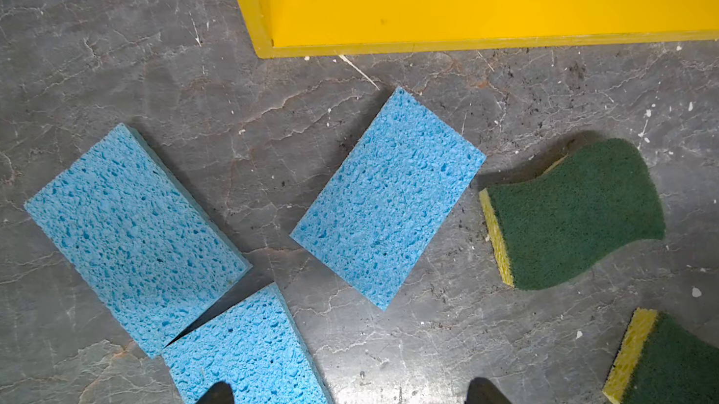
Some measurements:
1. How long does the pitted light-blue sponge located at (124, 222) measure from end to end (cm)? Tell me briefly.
Tip to tip, the pitted light-blue sponge located at (124, 222) measures about 11.8 cm.
